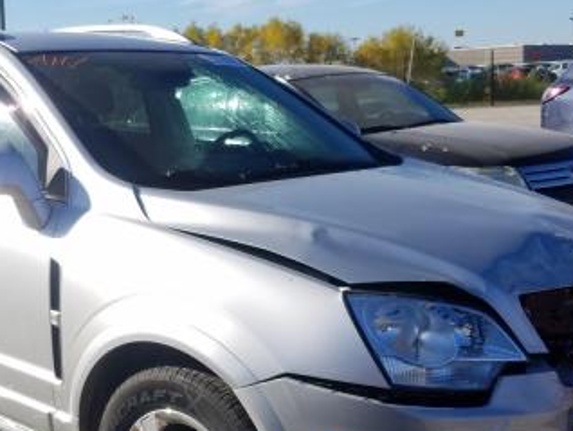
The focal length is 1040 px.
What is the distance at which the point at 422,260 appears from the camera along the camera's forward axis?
9.69 ft

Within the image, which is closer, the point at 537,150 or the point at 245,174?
the point at 245,174

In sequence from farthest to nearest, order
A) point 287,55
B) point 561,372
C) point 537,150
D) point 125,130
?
point 287,55 → point 537,150 → point 125,130 → point 561,372

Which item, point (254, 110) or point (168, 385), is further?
point (254, 110)

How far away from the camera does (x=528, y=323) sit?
115 inches

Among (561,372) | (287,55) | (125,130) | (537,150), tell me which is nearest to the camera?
(561,372)

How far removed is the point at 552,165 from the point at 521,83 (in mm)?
39712

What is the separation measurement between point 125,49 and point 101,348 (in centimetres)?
162

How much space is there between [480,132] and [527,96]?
39.1m

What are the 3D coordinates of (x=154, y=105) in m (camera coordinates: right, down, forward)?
(-0.52, -0.43, 4.04)

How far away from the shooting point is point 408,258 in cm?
295

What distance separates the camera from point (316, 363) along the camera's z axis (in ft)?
8.99

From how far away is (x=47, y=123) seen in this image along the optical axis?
11.9ft

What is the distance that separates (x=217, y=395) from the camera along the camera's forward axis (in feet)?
9.52

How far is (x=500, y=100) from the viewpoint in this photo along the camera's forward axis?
150ft

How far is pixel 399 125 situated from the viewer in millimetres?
8360

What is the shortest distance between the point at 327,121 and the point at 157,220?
5.19ft

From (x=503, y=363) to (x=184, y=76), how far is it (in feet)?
6.90

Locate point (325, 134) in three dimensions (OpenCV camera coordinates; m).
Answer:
(0.16, -0.34, 4.47)

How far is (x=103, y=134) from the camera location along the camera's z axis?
12.0ft

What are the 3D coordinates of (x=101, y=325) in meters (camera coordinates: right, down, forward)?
(-0.58, 0.35, 3.22)

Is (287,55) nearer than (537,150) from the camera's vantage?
No

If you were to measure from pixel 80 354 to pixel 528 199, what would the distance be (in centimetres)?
170
